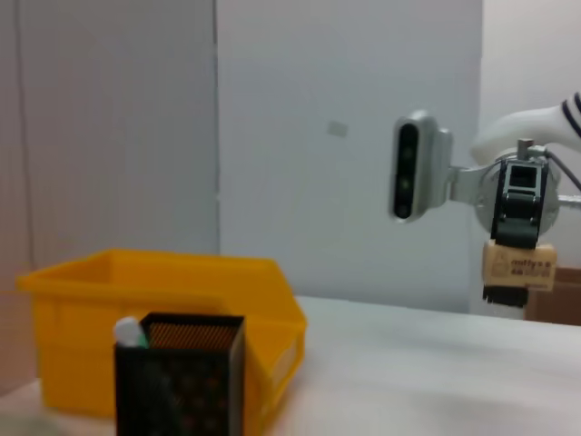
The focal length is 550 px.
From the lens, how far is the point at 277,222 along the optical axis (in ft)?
2.948

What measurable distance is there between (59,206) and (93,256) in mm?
67

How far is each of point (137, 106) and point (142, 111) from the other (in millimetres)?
10

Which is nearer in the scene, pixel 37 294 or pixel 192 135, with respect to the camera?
pixel 37 294

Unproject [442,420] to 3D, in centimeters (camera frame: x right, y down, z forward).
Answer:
(13.7, 17.3, 48.3)

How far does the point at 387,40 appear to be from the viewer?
2.675 ft

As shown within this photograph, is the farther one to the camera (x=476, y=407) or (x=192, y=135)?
(x=192, y=135)

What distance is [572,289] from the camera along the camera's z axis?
2321 millimetres

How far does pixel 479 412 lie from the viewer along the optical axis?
497mm

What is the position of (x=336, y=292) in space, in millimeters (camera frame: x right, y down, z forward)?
(83, 114, 883)

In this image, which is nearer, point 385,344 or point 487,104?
point 385,344

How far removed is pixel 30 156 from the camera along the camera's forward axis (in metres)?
0.535

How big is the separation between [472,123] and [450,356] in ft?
1.142

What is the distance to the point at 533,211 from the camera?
1.338ft

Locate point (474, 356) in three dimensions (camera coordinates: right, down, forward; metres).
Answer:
(0.215, 0.154, 0.632)

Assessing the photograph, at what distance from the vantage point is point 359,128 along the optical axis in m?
0.842

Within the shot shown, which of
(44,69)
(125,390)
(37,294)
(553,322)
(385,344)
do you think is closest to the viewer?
(125,390)

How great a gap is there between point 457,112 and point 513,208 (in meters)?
0.423

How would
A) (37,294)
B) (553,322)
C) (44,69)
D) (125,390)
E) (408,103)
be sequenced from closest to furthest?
(125,390), (37,294), (44,69), (408,103), (553,322)

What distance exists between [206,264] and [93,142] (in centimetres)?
20.0

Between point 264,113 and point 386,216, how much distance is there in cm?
25.1

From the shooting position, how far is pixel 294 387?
1.780ft

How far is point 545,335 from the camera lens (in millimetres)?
705
